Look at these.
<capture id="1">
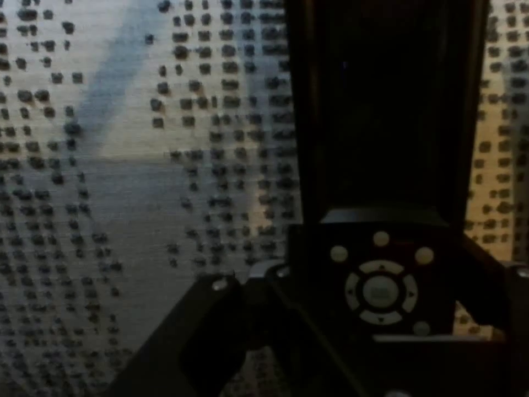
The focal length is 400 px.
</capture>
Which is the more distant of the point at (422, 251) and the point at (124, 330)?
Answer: the point at (124, 330)
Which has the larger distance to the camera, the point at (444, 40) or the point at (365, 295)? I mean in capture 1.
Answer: the point at (365, 295)
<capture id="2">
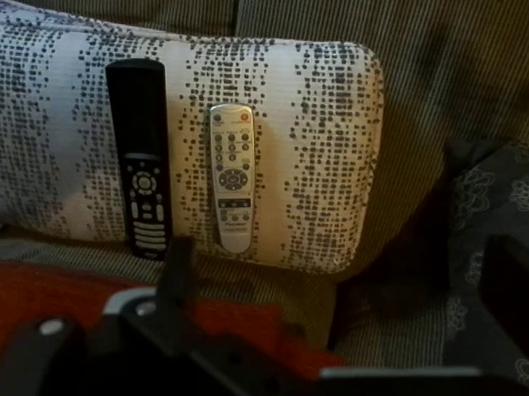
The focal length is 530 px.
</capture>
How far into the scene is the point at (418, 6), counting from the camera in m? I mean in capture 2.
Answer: around 0.638 m
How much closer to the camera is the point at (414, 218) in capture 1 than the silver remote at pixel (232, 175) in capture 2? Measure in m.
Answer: 0.425 m
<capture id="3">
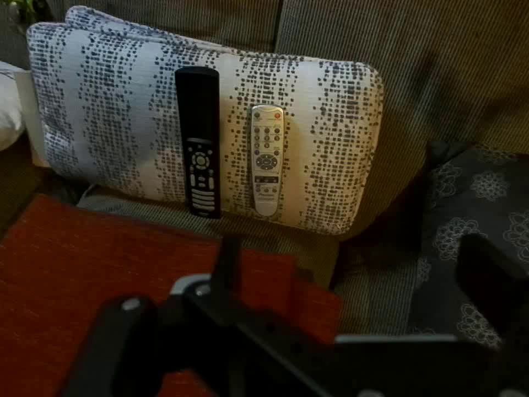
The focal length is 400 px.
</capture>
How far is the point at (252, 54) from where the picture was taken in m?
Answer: around 0.596 m
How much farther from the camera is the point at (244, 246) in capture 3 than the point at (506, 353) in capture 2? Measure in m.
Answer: 0.131 m
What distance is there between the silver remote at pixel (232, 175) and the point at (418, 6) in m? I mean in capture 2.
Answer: around 0.307 m
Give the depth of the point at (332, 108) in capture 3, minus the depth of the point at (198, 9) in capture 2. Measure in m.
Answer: -0.144 m
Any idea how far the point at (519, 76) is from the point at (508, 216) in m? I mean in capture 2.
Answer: around 0.174 m
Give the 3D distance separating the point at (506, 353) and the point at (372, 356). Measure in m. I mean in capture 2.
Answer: around 0.191 m
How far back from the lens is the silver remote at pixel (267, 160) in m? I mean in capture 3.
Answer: around 0.579 m
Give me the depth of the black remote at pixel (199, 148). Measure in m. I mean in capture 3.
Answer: around 0.583 m
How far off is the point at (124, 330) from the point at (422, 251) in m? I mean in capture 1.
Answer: around 0.141 m
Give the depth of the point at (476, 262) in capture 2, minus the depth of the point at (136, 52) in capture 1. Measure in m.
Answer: 0.454 m
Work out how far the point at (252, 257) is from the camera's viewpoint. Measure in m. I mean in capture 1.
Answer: around 0.174 m
